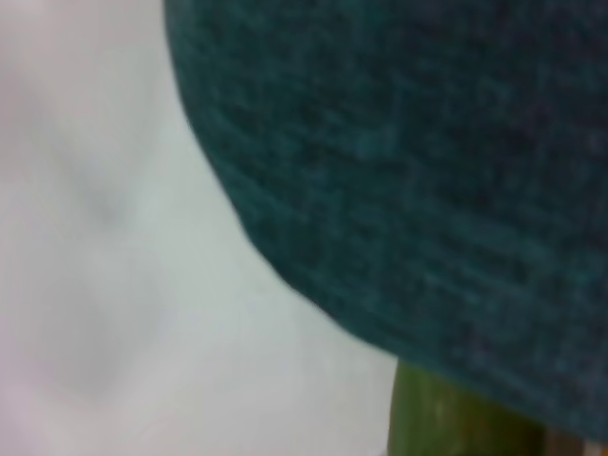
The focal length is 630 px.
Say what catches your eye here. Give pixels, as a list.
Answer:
- cucumber [454,440]

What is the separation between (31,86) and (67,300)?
88 mm

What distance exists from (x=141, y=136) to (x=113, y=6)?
0.166ft

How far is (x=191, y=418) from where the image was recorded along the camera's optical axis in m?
0.26

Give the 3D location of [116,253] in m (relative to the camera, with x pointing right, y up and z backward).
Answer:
(-0.076, -0.011, -0.258)

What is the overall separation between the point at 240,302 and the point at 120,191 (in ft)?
0.22

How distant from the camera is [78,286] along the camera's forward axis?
0.860 ft

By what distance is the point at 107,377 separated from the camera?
0.863 feet

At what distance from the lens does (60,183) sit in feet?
0.85

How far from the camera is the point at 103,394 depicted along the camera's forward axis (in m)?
0.26

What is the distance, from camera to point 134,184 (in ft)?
0.83

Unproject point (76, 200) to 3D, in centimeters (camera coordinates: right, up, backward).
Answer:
(-9.3, 1.1, -25.8)

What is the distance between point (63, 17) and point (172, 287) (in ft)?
0.37

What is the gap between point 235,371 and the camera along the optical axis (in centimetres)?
25.3

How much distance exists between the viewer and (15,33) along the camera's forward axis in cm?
25.4
